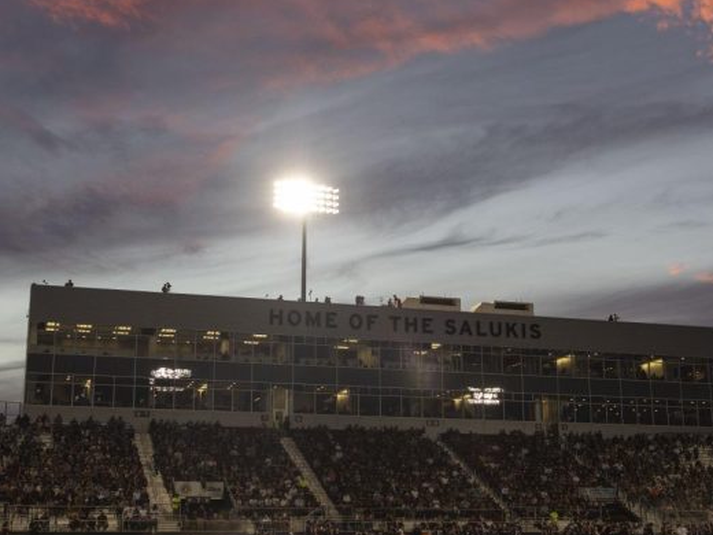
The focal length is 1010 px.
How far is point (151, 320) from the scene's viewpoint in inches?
2345

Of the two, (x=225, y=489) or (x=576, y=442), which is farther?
(x=576, y=442)

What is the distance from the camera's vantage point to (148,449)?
51604 mm

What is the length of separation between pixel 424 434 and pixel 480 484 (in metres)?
7.65

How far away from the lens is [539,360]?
66.1m

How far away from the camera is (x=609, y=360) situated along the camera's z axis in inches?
2659

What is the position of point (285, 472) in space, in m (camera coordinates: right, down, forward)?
(-3.54, 10.33, 50.11)

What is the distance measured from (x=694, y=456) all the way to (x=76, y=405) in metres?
36.2

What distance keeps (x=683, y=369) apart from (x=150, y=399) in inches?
1420

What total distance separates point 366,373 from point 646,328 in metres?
20.5

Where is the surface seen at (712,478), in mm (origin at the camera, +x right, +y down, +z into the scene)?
(19551, 11636, 54894)

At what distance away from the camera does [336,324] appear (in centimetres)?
6318

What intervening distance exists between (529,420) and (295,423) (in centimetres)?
1557

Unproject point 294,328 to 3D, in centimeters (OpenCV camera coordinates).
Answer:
(-386, 386, 6213)

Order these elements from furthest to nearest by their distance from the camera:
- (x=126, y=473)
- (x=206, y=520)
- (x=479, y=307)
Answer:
(x=479, y=307) → (x=126, y=473) → (x=206, y=520)

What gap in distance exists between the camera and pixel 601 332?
67966mm

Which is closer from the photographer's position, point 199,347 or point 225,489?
point 225,489

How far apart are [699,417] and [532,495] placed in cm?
2225

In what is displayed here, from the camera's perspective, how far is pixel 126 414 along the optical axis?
57.4 m

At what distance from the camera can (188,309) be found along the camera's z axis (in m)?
60.4

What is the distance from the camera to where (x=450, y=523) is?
4173 cm

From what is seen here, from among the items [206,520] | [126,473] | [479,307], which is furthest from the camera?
[479,307]

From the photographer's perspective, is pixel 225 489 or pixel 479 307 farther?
pixel 479 307
